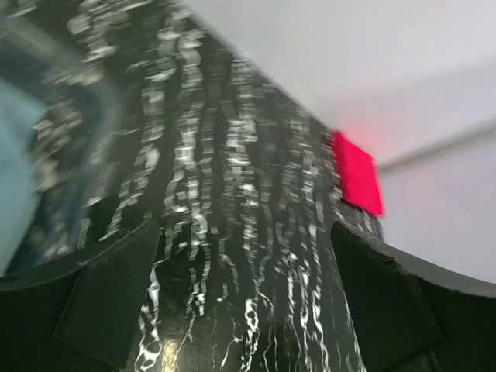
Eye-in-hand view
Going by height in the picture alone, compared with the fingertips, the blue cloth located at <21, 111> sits higher.
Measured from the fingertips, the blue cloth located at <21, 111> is 28.9 centimeters away.
